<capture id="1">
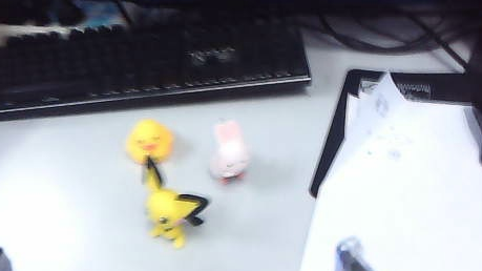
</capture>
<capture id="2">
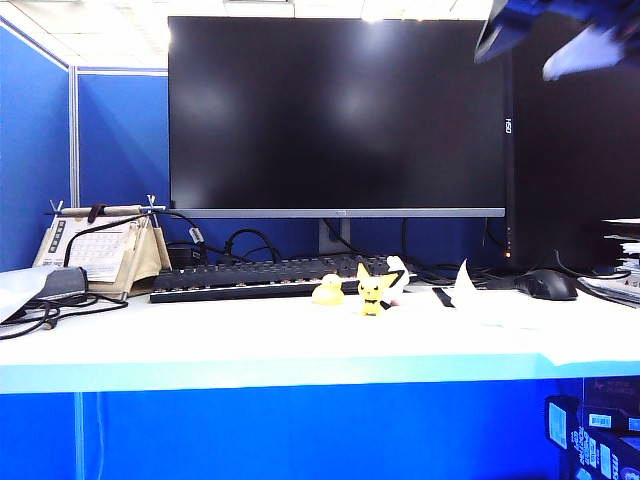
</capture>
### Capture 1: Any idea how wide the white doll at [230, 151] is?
2.9 cm

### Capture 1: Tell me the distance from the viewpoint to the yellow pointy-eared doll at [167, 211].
36.7 cm

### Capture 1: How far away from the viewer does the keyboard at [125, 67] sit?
55.0 cm

